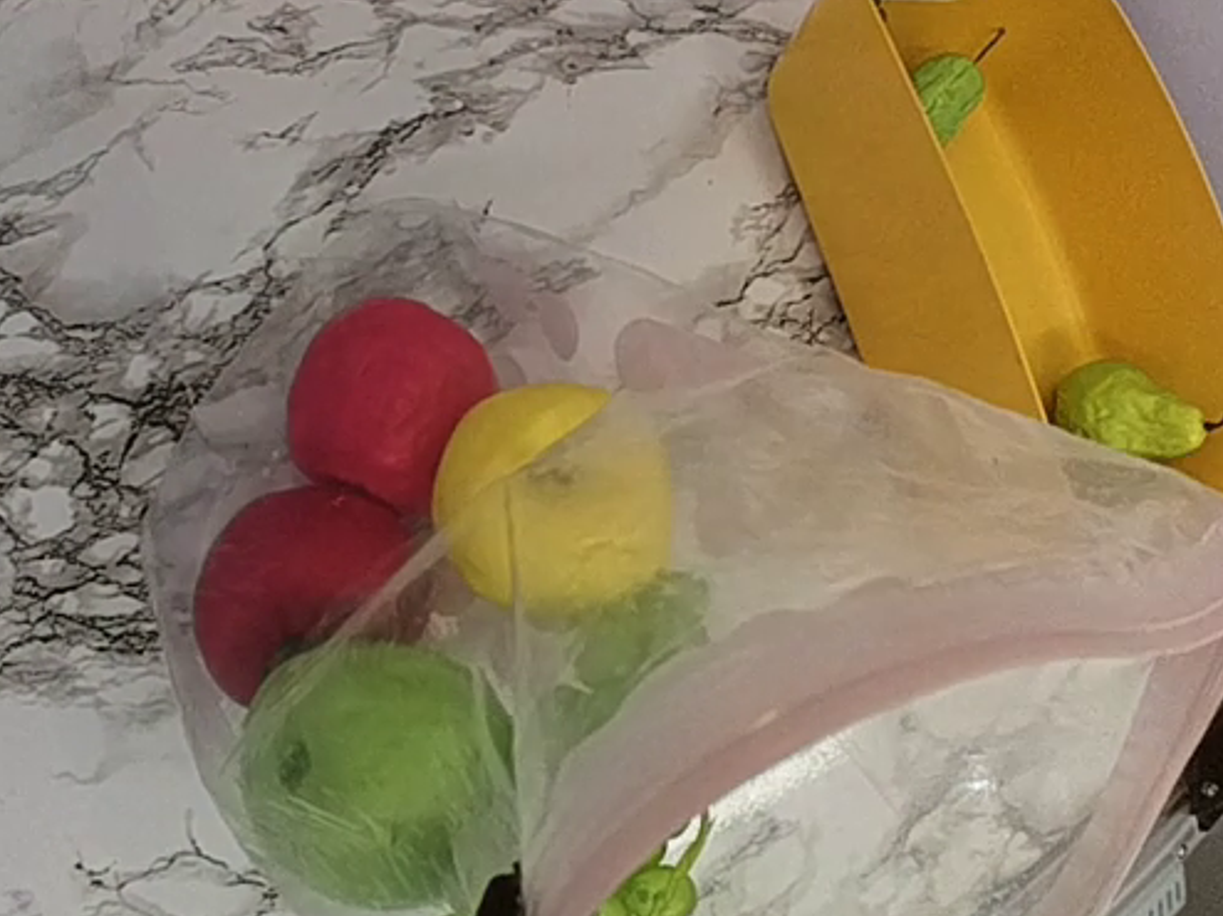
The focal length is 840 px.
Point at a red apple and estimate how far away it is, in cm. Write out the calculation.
Position in the image: (394, 372)
Endpoints: (339, 482), (433, 311)
Span in the image = √((433 − 339)² + (482 − 311)²) = 195 px
True span ≈ 6.6 cm
Distance from the camera = focal length × true span / span in the image = 840 × 6.6 / 195 = 28.4 cm
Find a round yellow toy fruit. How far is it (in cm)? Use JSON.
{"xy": [553, 526], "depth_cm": 23.0}
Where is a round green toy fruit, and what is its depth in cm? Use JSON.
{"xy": [377, 743], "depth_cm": 19.5}
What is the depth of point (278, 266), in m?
0.33
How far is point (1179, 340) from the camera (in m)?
0.37
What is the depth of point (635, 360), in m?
0.35
